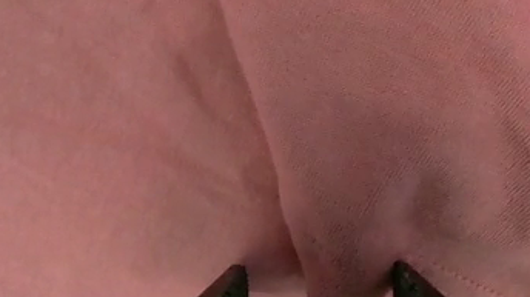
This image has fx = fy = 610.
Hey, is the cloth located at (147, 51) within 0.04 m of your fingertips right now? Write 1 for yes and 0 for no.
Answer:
0
